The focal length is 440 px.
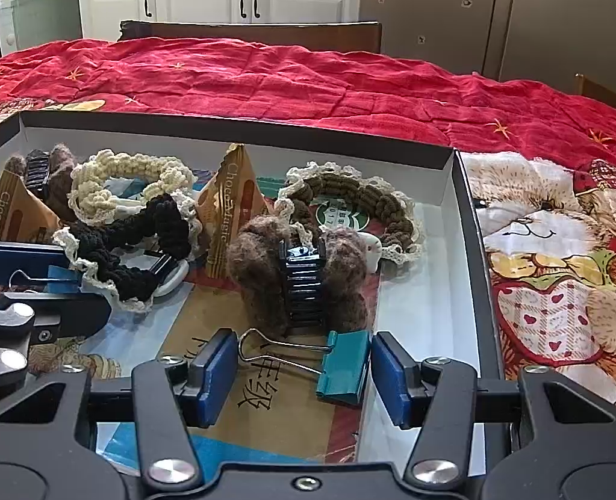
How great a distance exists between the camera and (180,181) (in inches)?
8.99

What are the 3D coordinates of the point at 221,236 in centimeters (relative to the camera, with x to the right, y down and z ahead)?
(-3.7, -0.6, 19.2)

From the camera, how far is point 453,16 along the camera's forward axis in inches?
43.57

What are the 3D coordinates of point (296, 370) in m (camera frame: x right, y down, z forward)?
(-0.004, 0.046, 0.167)

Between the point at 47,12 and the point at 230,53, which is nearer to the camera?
the point at 230,53

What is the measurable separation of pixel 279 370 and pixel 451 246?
104mm

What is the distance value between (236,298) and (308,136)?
0.112 metres

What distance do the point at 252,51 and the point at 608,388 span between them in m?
0.473

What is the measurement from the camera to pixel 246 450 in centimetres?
14.0

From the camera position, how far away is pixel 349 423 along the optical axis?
149 mm

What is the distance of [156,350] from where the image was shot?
0.170 metres

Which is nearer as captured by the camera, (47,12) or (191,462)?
(191,462)

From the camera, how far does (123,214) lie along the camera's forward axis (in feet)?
0.702

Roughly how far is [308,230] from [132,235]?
84mm

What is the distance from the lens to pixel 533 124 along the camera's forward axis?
0.370 metres

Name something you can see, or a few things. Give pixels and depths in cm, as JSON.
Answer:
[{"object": "red bear-print cloth", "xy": [610, 239], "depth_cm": 24.7}, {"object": "teal binder clip", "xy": [342, 368], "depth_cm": 15.5}, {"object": "cream scrunchie", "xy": [128, 179], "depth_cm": 24.5}, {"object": "black scrunchie", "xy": [131, 238], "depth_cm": 20.2}, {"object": "shallow black-rimmed tray", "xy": [474, 227], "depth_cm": 19.0}]

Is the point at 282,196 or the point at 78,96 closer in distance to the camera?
the point at 282,196

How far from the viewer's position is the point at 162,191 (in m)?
0.229
